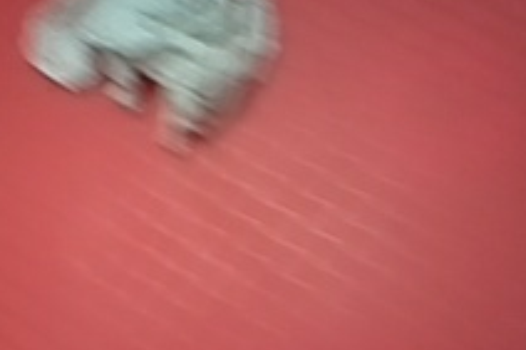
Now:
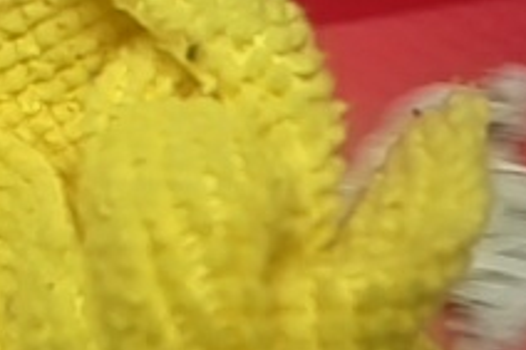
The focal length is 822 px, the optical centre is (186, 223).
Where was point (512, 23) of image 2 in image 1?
out of view
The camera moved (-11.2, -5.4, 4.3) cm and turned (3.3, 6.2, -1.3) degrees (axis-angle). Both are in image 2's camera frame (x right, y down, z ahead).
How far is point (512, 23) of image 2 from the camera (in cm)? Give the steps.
In image 1: out of view, so can't triangulate
Depth ≈ 24.9 cm
